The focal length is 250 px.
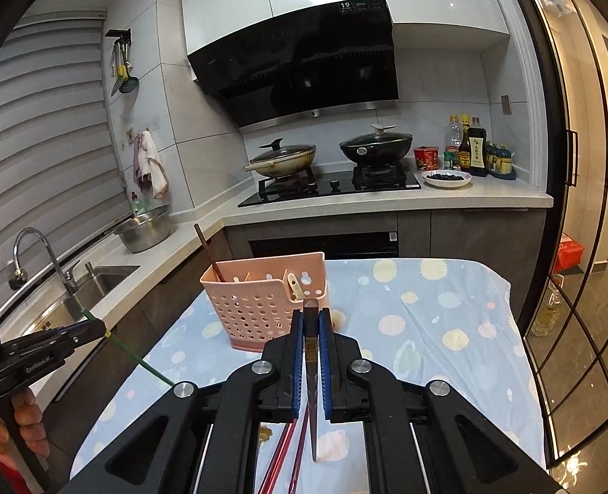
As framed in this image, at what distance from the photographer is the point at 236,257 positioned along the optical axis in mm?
1094

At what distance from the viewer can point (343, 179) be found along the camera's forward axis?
3.696 feet

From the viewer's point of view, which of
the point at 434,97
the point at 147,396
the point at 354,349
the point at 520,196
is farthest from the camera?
the point at 434,97

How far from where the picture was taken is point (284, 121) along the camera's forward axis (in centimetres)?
127.3

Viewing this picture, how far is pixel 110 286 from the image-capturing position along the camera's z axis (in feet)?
2.612

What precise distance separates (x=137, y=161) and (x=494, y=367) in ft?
4.499

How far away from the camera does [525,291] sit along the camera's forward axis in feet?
2.543

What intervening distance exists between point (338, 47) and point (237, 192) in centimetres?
91.0

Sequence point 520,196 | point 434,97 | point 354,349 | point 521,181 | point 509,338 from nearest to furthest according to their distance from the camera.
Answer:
point 354,349 < point 509,338 < point 520,196 < point 521,181 < point 434,97

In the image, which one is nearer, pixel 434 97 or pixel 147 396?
pixel 147 396

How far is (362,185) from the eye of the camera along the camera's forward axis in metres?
0.979

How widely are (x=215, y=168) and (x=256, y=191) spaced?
0.261m

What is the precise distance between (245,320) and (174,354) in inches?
7.76

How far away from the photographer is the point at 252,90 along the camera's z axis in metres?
1.102

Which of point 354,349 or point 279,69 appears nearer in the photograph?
point 354,349

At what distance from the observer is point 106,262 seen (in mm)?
876

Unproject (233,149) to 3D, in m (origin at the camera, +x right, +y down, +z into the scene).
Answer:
(-0.403, -0.555, 1.319)

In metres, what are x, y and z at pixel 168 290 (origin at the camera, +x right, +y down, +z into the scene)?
(-0.436, 0.135, 0.721)

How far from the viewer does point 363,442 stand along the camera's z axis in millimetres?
228

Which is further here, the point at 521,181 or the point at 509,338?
the point at 521,181

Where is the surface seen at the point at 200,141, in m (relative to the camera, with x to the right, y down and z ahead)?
(-0.492, -0.504, 1.058)

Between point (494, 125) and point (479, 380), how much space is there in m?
1.331

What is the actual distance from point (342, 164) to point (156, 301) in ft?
3.690
